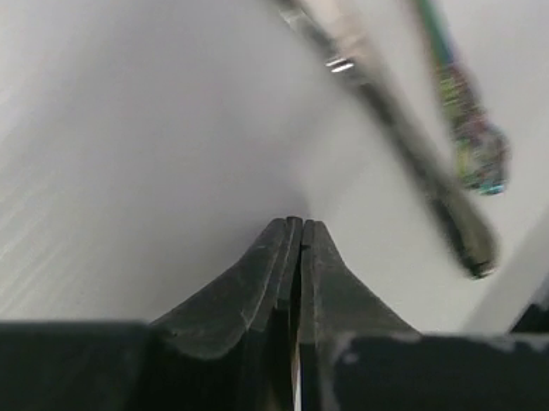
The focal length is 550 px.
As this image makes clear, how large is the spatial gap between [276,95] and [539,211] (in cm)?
11.4

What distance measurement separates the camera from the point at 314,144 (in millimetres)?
142

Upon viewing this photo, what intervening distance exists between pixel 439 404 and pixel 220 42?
10.5cm

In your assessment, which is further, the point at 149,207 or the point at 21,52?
the point at 149,207

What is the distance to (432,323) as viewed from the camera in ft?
0.611

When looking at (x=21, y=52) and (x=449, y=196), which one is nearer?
(x=21, y=52)

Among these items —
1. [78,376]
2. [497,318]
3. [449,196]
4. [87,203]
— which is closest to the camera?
[78,376]

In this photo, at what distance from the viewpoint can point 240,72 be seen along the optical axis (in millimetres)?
127

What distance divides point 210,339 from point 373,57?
0.302 feet

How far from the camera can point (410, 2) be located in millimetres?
137

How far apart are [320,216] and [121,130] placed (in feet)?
0.189

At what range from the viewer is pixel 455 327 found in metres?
0.193

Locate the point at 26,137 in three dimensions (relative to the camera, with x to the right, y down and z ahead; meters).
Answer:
(-0.050, -0.014, 0.114)

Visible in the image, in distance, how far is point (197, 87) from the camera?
4.88 inches

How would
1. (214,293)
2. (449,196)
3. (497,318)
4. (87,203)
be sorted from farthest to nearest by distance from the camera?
1. (497,318)
2. (449,196)
3. (87,203)
4. (214,293)

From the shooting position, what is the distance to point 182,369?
0.145ft

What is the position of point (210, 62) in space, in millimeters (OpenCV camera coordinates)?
(-14, -32, 123)

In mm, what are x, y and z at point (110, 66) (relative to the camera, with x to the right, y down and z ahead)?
(-34, -29, 115)

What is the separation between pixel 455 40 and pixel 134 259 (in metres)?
0.103

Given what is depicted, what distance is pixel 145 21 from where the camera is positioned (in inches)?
4.50

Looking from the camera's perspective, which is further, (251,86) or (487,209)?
(487,209)

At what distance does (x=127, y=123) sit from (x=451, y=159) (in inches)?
3.71

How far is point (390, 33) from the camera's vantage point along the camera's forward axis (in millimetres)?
138
